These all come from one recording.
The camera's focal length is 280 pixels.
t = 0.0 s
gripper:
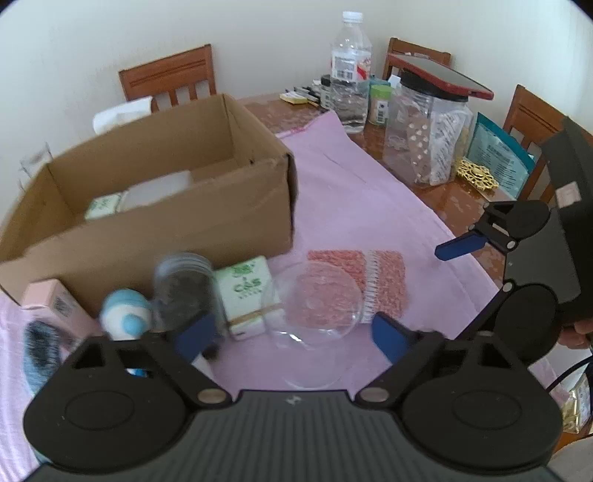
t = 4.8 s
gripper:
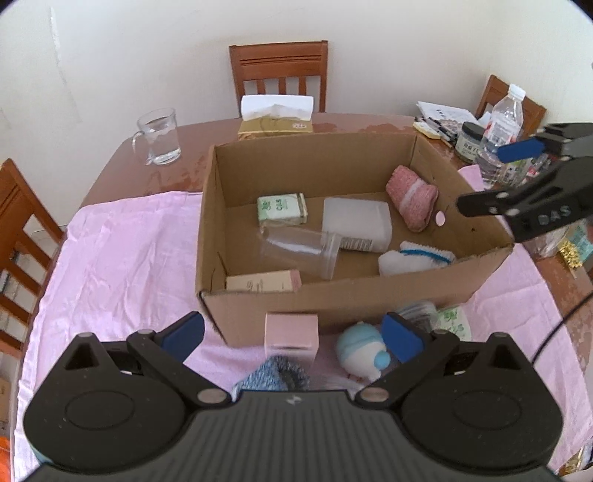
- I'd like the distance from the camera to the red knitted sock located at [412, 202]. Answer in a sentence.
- The distance between the lens and the red knitted sock located at [412, 202] is 13.3 in.
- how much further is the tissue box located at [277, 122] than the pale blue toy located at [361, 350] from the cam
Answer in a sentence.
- The depth of the tissue box located at [277, 122] minus the depth of the pale blue toy located at [361, 350] comes out to 9.4 in.
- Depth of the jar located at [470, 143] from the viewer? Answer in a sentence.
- The scene depth at the jar located at [470, 143] is 18.4 in.
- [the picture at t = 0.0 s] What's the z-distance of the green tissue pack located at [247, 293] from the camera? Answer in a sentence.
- The green tissue pack located at [247, 293] appears at a camera distance of 8.5 in.
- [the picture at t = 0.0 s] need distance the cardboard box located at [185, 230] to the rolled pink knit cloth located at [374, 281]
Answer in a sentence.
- The distance from the cardboard box located at [185, 230] to the rolled pink knit cloth located at [374, 281] is 5.7 in.
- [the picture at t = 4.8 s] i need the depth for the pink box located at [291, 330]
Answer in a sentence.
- The depth of the pink box located at [291, 330] is 7.5 in.
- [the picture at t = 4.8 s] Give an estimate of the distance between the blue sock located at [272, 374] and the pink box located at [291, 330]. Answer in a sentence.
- Taking depth into account, the blue sock located at [272, 374] and the pink box located at [291, 330] are 1.4 in apart.
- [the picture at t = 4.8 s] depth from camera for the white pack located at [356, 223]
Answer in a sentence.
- From where the picture was taken, the white pack located at [356, 223] is about 12.5 in away.
